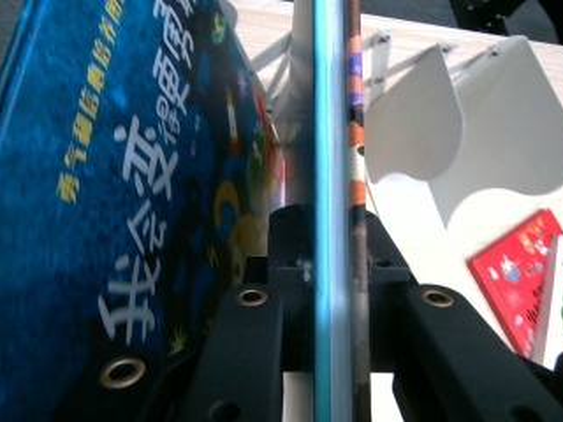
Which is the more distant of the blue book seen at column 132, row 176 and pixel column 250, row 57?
Measured from the camera, the farther of the blue book seen at column 132, row 176 and pixel column 250, row 57 is pixel column 250, row 57.

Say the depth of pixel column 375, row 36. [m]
The camera is separated from pixel column 375, row 36 by 0.294 m.

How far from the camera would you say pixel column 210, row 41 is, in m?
The depth of pixel column 210, row 41 is 0.208 m.

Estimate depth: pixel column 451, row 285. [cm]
In this image, the depth of pixel column 451, row 285 is roughly 42.8 cm.

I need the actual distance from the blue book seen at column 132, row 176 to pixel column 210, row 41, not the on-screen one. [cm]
The straight-line distance between the blue book seen at column 132, row 176 and pixel column 210, row 41 is 11.4 cm.

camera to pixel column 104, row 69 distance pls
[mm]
Pixel column 104, row 69 sits 119 mm from the camera.

